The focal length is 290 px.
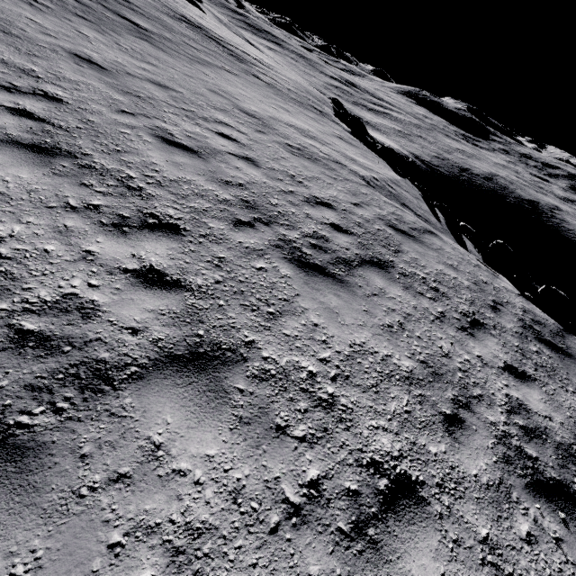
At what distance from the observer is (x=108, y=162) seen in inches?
182

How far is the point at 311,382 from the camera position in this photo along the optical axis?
313 centimetres

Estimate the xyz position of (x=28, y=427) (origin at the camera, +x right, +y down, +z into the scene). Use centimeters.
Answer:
(-178, 95, 197)

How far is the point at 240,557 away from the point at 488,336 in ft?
17.8

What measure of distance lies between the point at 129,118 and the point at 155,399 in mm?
6279

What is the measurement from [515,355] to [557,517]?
2.81 metres

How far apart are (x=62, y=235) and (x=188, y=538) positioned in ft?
10.6

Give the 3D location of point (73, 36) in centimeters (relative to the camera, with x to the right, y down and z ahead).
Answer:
(-619, -725, 830)

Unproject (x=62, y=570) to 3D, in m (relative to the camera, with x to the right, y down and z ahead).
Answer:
(-1.25, 1.57, 1.60)

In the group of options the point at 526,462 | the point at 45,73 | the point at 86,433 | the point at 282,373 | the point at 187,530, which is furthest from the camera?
the point at 45,73

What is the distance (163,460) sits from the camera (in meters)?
2.13

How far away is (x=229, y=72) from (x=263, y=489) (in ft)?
57.0

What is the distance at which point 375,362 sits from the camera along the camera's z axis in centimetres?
374

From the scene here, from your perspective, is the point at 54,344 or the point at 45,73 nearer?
the point at 54,344

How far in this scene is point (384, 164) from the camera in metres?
14.4

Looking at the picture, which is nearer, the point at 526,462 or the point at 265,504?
the point at 265,504

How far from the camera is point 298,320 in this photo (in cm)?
373

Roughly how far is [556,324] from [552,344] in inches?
58.3

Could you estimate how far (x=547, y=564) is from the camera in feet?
8.86

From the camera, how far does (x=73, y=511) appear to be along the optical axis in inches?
69.9

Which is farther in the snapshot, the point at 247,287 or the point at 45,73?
the point at 45,73

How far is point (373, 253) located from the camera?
6.05 metres

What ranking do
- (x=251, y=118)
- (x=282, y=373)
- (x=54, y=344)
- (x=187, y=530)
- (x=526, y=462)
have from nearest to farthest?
(x=187, y=530) < (x=54, y=344) < (x=282, y=373) < (x=526, y=462) < (x=251, y=118)
